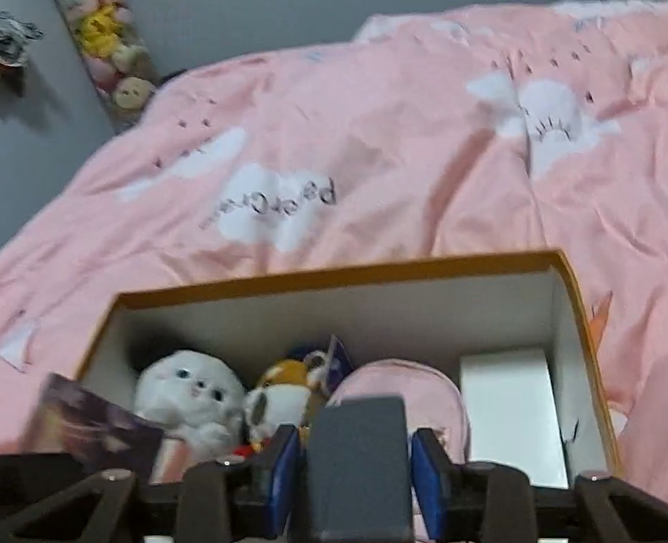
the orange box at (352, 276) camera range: 307 mm.
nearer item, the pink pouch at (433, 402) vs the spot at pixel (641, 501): The spot at pixel (641, 501).
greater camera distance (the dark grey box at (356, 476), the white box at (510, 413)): The white box.
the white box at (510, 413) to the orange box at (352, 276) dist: 126 mm.
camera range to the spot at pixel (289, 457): 113 mm.
